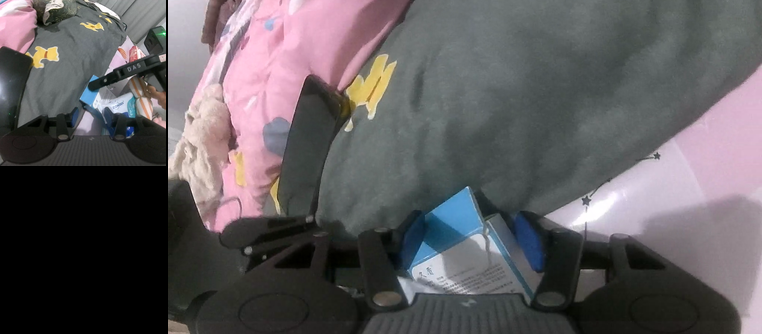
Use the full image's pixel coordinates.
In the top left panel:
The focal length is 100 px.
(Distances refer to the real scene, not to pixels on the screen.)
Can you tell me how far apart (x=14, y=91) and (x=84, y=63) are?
145 millimetres

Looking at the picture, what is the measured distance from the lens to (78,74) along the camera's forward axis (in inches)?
7.35

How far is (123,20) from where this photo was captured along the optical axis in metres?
1.738

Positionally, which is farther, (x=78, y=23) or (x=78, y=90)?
(x=78, y=23)

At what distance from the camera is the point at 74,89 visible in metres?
0.176

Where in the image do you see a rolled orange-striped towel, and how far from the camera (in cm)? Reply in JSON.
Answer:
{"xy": [142, 102], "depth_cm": 16.9}

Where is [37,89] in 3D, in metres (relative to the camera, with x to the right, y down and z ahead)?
(-0.072, 0.009, 0.138)

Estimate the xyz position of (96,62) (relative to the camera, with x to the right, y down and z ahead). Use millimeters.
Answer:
(34, -52, 236)

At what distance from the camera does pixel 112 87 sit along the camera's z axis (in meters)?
0.270

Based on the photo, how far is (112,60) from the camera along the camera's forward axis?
0.331 meters

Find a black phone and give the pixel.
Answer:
(7,79)

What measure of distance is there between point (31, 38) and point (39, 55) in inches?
2.54

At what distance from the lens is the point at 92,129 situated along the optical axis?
19.3cm

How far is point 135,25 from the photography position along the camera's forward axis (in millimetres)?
1670

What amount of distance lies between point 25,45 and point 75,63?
120 millimetres

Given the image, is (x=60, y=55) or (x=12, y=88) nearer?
(x=12, y=88)

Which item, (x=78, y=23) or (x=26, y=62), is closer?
(x=26, y=62)

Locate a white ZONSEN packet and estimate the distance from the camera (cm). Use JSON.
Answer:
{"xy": [120, 106], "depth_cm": 15.8}

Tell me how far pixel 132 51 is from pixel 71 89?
42.1cm

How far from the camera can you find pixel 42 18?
232mm
